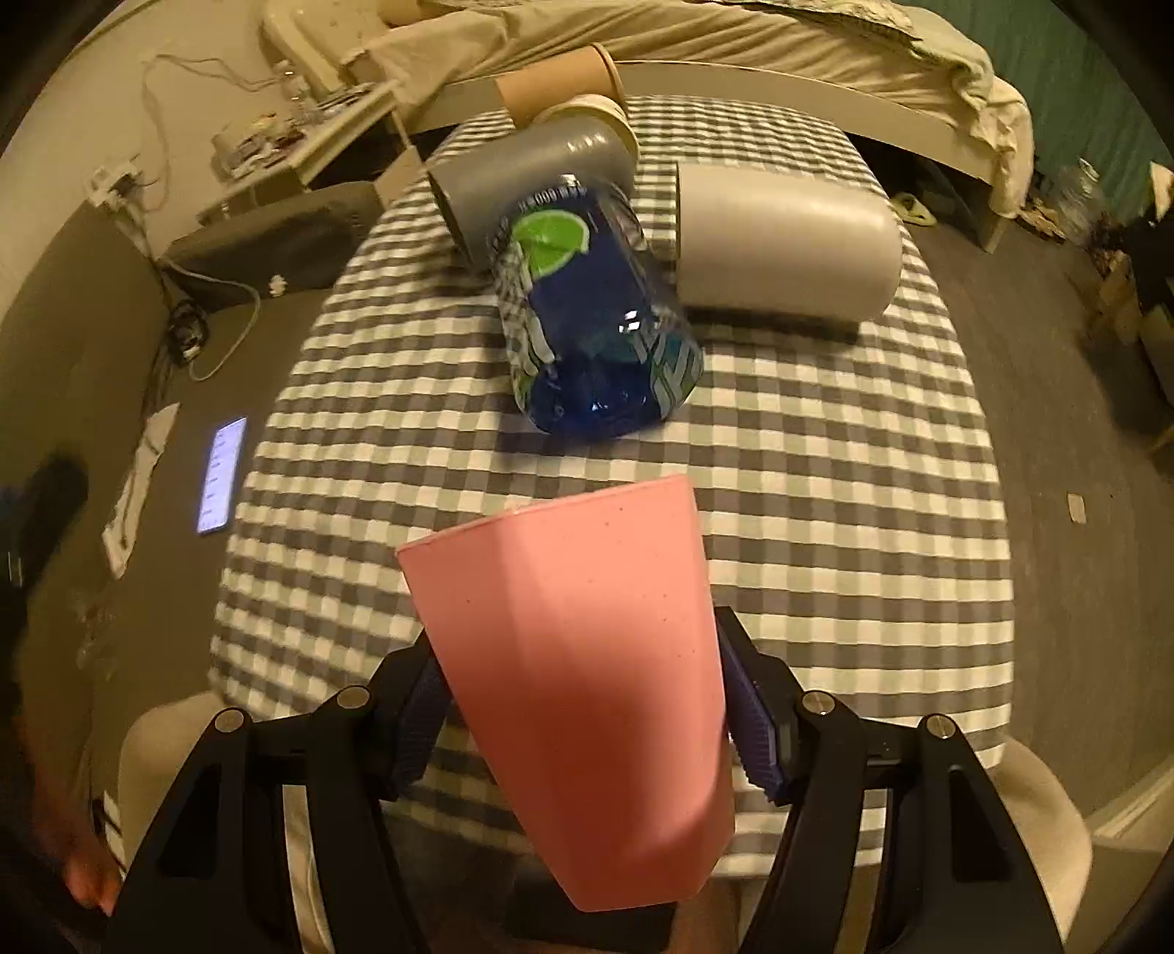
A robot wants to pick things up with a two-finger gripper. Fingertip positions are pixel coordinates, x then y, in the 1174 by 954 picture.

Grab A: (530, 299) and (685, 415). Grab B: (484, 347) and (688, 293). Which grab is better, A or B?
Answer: B

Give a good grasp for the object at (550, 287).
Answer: [[484, 330], [687, 296]]

